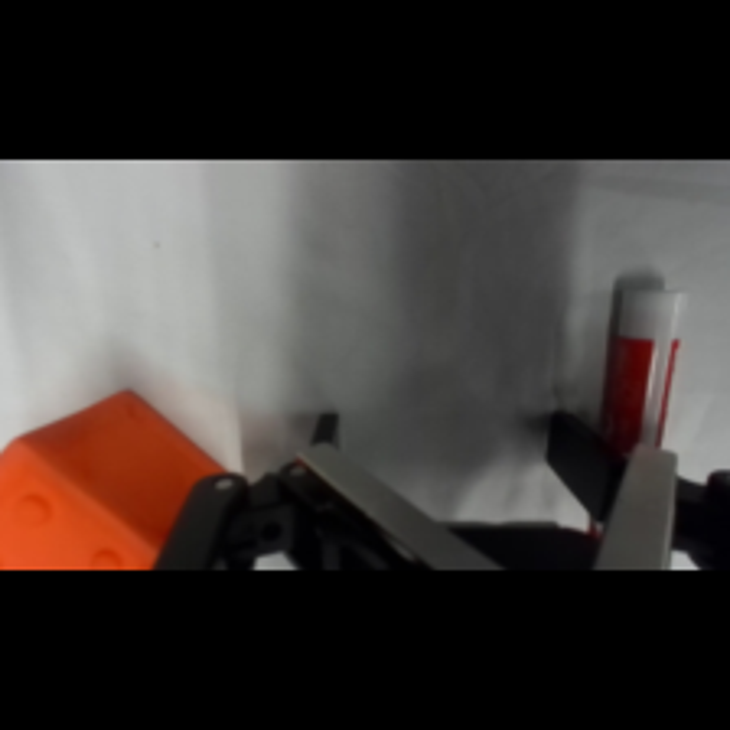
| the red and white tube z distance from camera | 14.1 centimetres |
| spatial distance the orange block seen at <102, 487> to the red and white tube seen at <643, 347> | 18.1 centimetres |
